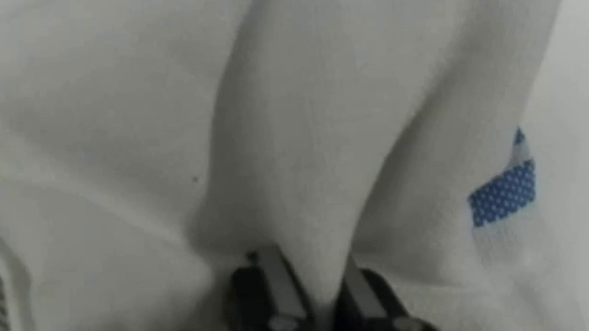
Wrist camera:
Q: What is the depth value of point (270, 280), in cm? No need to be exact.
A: 15 centimeters or so.
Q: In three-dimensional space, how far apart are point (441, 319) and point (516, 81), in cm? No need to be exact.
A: Estimated: 6 centimeters.
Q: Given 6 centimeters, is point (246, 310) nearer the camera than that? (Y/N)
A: N
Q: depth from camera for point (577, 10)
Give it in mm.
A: I'd estimate 196 millimeters.
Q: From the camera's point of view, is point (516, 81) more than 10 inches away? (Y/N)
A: N
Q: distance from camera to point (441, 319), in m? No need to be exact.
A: I'd estimate 0.17 meters.
